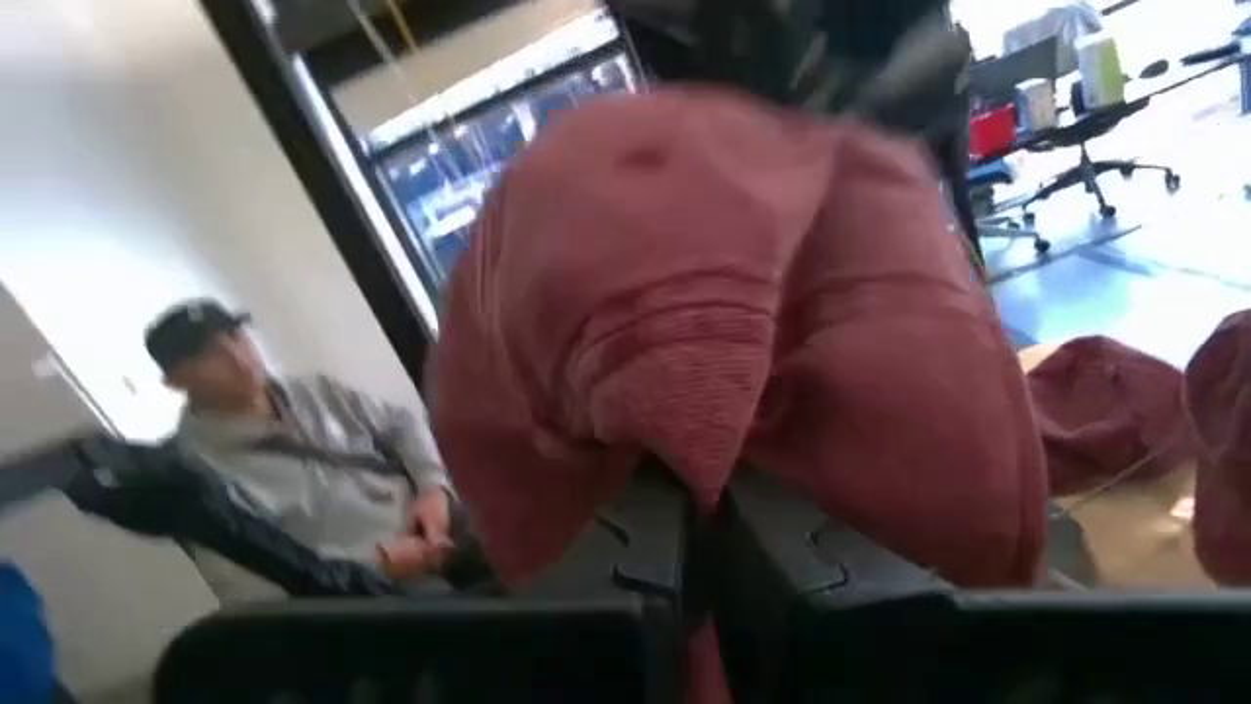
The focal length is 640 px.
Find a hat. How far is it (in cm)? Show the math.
Pixel: (192, 321)
Edges: (151, 353), (221, 307)
Size in the image = √((221 - 151)² + (353 - 307)²) = 84 px
Actual size ≈ 17.6 cm
Depth = focal length × actual size / size in the image = 640 × 17.6 / 84 = 134.1 cm
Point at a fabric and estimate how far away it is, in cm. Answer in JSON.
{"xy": [1105, 390], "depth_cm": 65.6}
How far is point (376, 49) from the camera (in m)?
3.200
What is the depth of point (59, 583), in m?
2.553
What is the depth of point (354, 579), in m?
0.853
